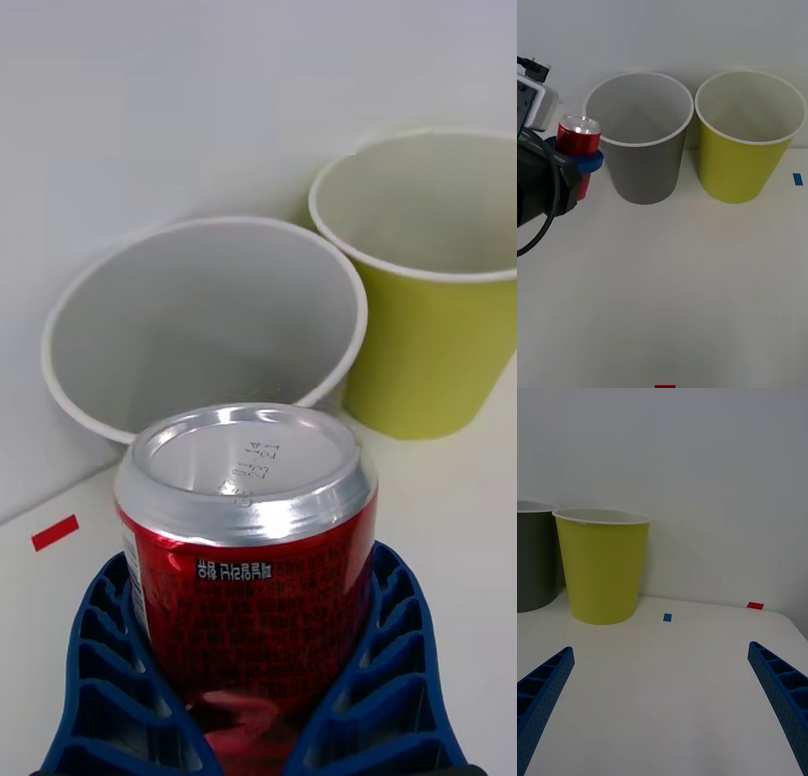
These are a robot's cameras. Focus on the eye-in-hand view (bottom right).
dist the light green bin at pixel (601,566) to the gray bin at pixel (533,557): 17 centimetres
the light green bin at pixel (601,566) length: 28 centimetres
the light green bin at pixel (601,566) real width: 17 centimetres
